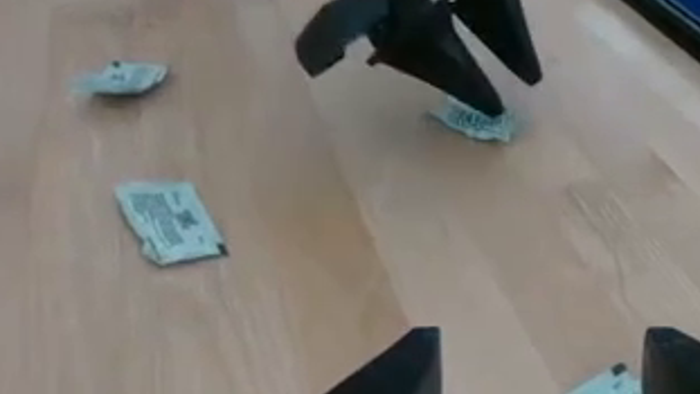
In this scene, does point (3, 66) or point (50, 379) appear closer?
point (50, 379)

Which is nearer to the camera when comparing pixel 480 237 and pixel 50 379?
pixel 50 379

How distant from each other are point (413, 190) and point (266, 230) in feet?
0.26

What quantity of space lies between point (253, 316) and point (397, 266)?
0.07 m

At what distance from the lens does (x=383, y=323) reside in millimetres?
293

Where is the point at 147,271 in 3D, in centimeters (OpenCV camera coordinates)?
(-8.0, 3.1, 31.2)

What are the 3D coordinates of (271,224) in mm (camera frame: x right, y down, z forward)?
(-34, 13, 340)

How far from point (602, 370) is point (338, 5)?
0.685ft

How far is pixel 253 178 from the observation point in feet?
1.20

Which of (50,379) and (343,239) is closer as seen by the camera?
(50,379)

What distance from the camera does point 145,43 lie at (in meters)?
0.47

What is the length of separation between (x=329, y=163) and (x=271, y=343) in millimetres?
125

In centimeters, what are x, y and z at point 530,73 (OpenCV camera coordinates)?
(10.8, -7.4, 42.9)

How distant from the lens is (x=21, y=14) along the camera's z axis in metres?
0.49

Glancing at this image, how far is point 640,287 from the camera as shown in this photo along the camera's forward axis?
318 mm

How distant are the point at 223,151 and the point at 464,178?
123 millimetres

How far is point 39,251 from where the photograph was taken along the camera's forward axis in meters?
0.32

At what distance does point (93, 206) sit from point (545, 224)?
208 millimetres

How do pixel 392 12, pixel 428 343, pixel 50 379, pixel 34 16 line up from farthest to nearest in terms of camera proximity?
pixel 34 16 > pixel 392 12 > pixel 50 379 > pixel 428 343

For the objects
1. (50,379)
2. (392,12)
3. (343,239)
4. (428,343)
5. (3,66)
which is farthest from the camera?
(3,66)

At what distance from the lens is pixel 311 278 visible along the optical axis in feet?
1.02

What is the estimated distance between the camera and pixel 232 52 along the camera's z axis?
1.553 ft

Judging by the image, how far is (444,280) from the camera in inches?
12.39
